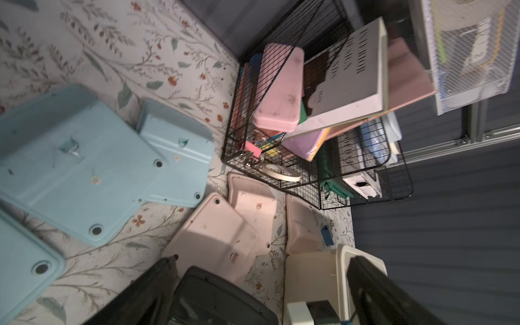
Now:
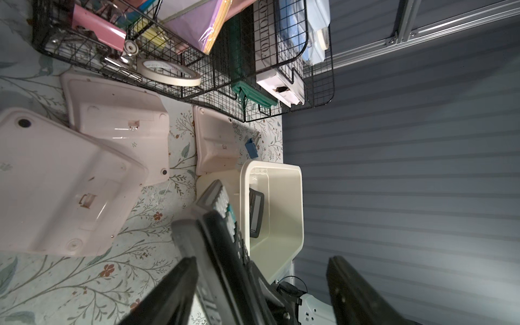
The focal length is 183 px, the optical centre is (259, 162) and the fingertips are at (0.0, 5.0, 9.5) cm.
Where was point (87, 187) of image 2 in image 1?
[235, 247]
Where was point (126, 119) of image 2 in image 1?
[256, 202]
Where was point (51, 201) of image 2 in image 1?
[217, 253]
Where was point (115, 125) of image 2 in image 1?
[250, 206]
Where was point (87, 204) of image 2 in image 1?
[233, 260]
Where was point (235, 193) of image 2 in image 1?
[331, 273]
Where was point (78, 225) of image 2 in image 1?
[226, 275]
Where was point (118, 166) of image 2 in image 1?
[252, 235]
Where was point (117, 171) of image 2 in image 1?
[251, 239]
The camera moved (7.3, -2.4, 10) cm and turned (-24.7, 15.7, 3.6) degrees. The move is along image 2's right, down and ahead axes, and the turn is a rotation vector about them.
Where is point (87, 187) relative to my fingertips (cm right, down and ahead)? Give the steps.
In image 1: (235, 247)
Lens distortion: small
Corrected for the turn = (235, 247) rotated by (24.7, -15.7, -3.6) degrees = (188, 168)
Parallax in x = 188 - 87 = 101 px
Pixels from centre = 188 - 259 = -71 px
Depth = (focal length * move right - pixels from centre * move ahead) / parallax = (183 * 7.3 - (-71) * 10) / 101 = (1335.9 - (-710)) / 101 = 2045.9 / 101 = 20.3 cm
Right of the camera ~ -19.2 cm
Down from the camera ~ 2.6 cm
Offset = (right, down, depth) - fingertips = (-19.2, 2.6, 20.3) - (0.0, 5.0, 9.5) = (-19.2, -2.4, 10.8) cm
Between the fingers? no
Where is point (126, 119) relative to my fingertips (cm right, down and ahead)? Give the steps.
In image 1: (256, 202)
Lens distortion: small
Corrected for the turn = (256, 202) rotated by (24.7, -15.7, -3.6) degrees = (204, 123)
Parallax in x = 204 - 126 = 78 px
Pixels from centre = 204 - 259 = -55 px
Depth = (focal length * move right - pixels from centre * move ahead) / parallax = (183 * 7.3 - (-55) * 10) / 78 = (1335.9 - (-550)) / 78 = 1885.9 / 78 = 24.2 cm
Right of the camera ~ -17.6 cm
Down from the camera ~ -5.4 cm
Offset = (right, down, depth) - fingertips = (-17.6, -5.4, 24.2) - (0.0, 5.0, 9.5) = (-17.6, -10.4, 14.7) cm
Between the fingers? no
